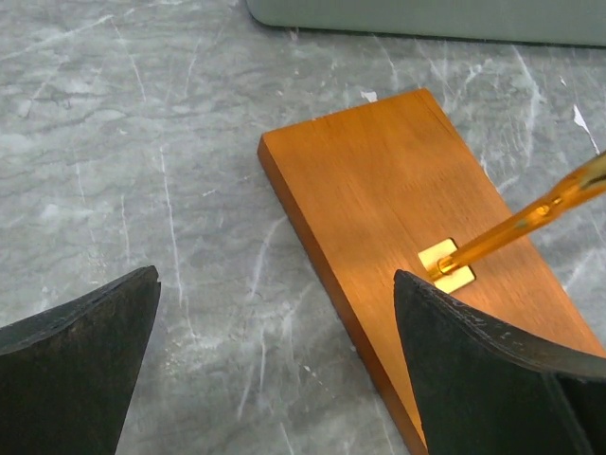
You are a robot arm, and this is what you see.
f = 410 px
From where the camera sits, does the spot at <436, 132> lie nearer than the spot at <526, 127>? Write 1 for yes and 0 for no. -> 1
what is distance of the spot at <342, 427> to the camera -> 191 millimeters
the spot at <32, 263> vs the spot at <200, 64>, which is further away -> the spot at <200, 64>
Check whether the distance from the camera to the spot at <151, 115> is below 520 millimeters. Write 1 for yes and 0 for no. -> 1
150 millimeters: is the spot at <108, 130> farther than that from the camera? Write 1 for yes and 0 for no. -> 1
